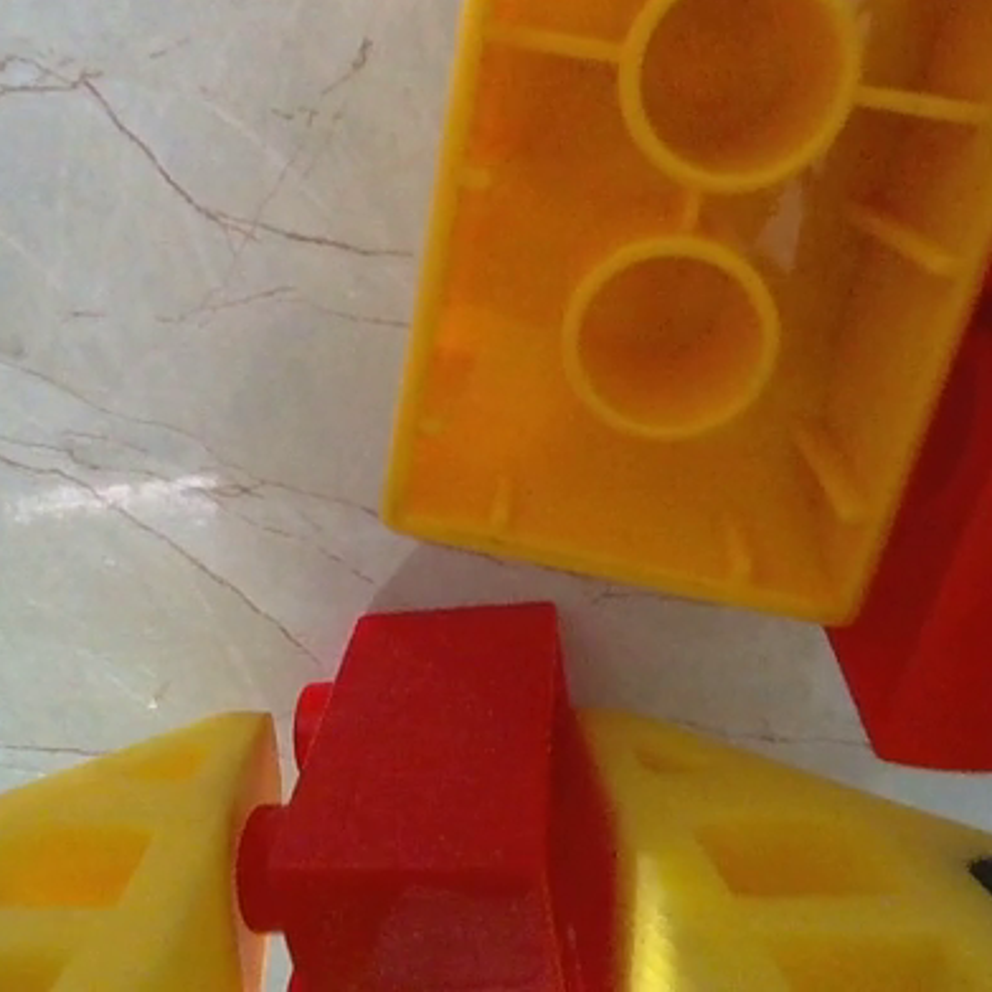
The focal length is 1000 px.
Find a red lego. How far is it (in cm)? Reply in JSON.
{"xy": [440, 853], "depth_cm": 6.6}
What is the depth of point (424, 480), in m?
0.068
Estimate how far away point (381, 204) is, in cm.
8.2
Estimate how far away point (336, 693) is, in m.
0.084
